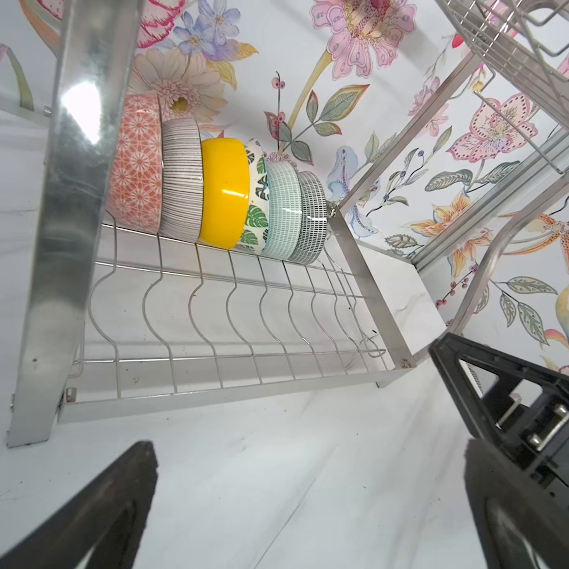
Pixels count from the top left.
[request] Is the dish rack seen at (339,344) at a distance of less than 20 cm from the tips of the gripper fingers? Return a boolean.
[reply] false
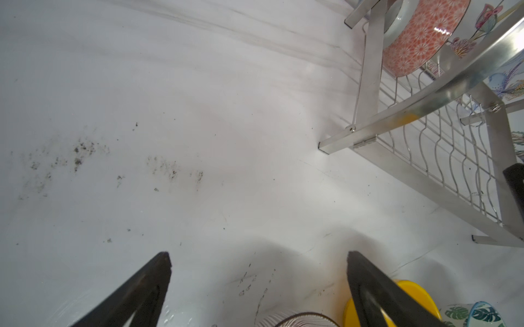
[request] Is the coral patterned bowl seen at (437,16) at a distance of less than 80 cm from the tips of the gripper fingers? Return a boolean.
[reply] true
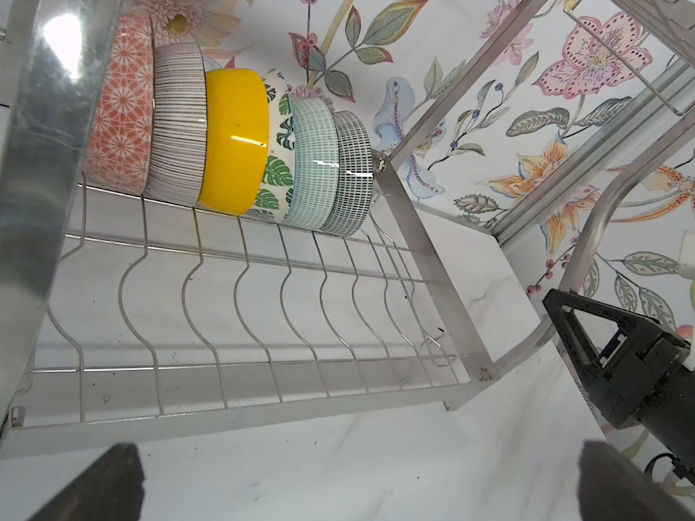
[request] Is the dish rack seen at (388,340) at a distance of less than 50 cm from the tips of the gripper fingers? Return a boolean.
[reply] true
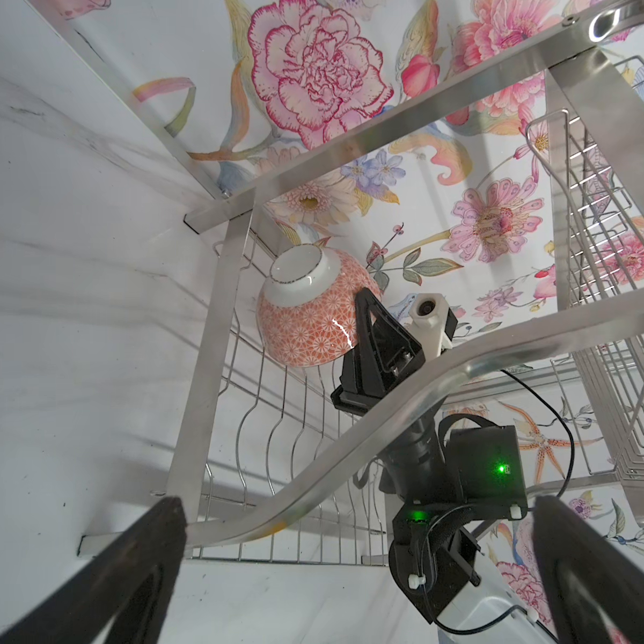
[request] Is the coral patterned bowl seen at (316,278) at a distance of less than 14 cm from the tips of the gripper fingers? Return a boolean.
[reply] false
